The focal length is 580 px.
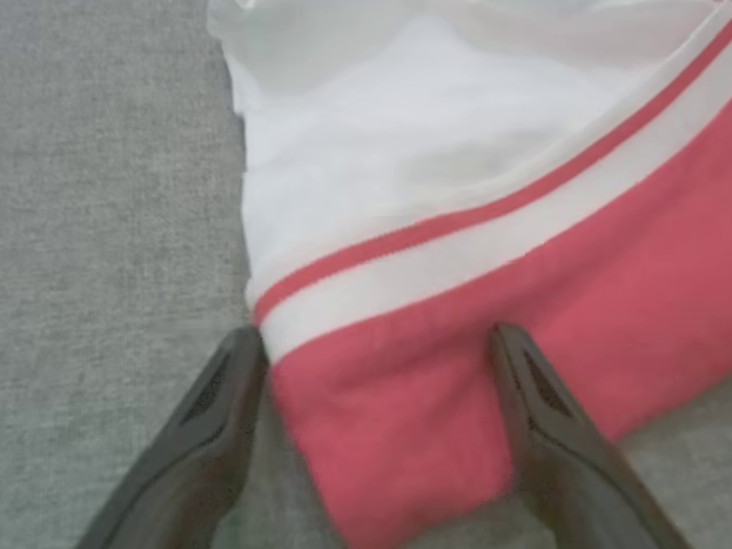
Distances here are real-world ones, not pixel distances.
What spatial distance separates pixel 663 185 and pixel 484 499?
7.5 cm

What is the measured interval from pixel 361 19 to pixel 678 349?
10.4cm

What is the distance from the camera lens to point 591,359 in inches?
4.02

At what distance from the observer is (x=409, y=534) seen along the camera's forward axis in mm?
87

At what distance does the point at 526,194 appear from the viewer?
0.113 metres

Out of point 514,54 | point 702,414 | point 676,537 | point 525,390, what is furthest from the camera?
point 514,54

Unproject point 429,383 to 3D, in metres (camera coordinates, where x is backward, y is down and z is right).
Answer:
(-0.096, 0.018, 0.011)

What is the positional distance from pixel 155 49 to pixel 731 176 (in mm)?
147

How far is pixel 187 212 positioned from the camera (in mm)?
123

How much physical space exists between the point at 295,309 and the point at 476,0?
0.092 meters

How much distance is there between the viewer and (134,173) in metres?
0.129

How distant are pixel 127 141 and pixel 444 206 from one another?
7.7 centimetres

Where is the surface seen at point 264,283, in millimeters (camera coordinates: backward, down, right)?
(-101, 2, -18)

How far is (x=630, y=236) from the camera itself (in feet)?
0.370

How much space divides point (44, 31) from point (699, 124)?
172 mm

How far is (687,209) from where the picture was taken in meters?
0.117

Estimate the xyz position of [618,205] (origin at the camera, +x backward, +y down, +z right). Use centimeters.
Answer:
(-11.4, -1.4, 5.0)

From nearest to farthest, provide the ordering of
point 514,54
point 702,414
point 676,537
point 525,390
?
point 676,537 < point 525,390 < point 702,414 < point 514,54

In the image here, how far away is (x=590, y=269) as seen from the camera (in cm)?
10.9

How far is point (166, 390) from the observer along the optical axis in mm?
99

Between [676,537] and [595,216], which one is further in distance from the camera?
[595,216]

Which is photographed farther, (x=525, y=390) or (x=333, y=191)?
(x=333, y=191)

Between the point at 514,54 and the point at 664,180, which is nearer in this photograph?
the point at 664,180
